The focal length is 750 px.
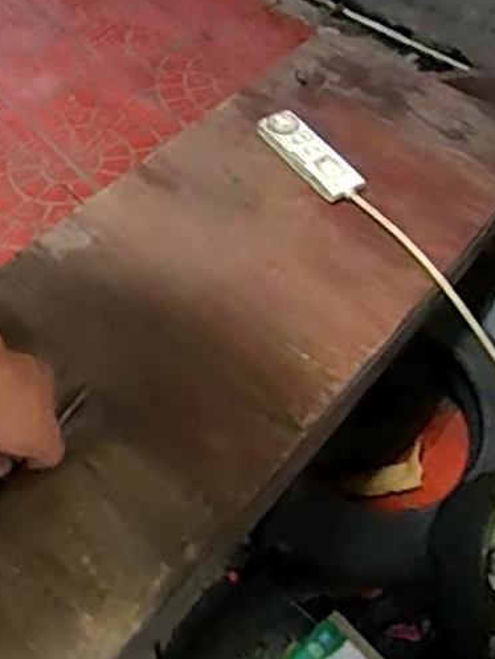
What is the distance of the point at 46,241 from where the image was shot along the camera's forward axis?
77.3cm

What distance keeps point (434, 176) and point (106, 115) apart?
2.800ft

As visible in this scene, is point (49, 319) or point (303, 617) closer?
point (49, 319)

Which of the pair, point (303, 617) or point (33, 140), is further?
point (33, 140)

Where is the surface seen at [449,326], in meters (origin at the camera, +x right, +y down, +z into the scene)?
(0.252, -0.009, 0.992)

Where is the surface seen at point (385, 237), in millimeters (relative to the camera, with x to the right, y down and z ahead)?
(144, -99, 803)

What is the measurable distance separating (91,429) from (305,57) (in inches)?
23.63

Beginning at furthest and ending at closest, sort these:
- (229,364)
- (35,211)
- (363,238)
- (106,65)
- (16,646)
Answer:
(106,65), (35,211), (363,238), (229,364), (16,646)

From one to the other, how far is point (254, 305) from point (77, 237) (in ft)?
0.659

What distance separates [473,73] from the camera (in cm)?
151.7

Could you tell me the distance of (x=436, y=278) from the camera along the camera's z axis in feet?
2.563

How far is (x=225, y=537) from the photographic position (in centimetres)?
61.5

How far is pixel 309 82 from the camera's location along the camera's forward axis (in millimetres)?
970

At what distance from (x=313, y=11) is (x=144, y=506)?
151.9 cm

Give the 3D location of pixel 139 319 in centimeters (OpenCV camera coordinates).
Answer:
(-10.5, -1.1, 72.7)

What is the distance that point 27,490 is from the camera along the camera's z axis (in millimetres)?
625

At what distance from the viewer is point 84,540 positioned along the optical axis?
1.983 feet

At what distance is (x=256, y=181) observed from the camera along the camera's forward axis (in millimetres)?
853

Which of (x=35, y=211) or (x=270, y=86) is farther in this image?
(x=35, y=211)

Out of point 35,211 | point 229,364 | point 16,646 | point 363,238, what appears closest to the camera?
point 16,646

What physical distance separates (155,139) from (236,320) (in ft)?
2.722

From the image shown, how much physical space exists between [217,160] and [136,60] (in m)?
0.889

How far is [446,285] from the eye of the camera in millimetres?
784
